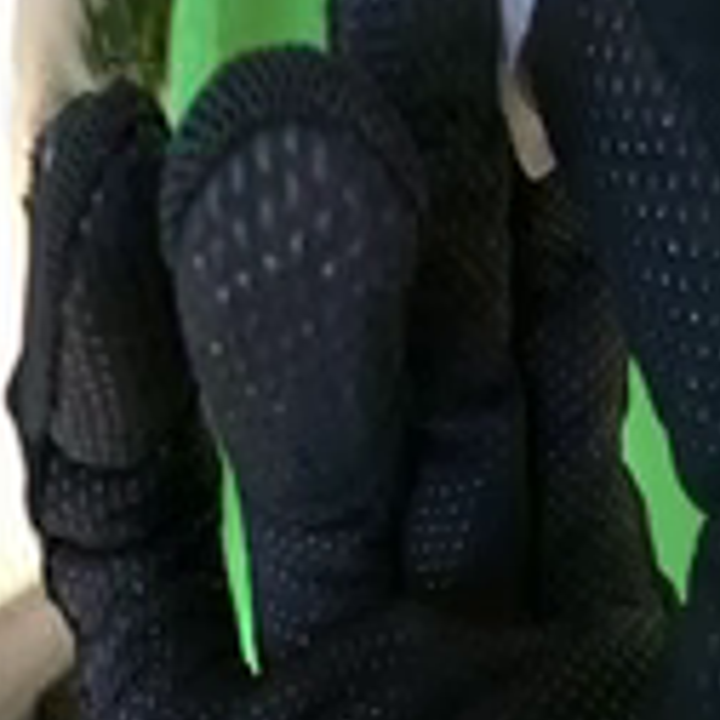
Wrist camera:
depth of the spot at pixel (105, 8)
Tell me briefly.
Measured from the camera, the spot at pixel (105, 8) is 2.49 meters away.
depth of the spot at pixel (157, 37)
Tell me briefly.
Measured from the camera, the spot at pixel (157, 37) is 2.47 meters away.
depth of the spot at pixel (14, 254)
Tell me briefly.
Measured from the camera, the spot at pixel (14, 254) is 2.29 meters away.
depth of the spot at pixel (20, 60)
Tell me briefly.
Measured from the camera, the spot at pixel (20, 60) is 2.29 meters away.
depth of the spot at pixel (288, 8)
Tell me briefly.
Measured from the camera, the spot at pixel (288, 8) is 0.77 meters away.
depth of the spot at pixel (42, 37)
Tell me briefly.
Measured from the camera, the spot at pixel (42, 37) is 2.35 meters away.
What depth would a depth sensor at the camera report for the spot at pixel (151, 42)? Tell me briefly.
The camera sees the spot at pixel (151, 42) at a depth of 2.47 meters.
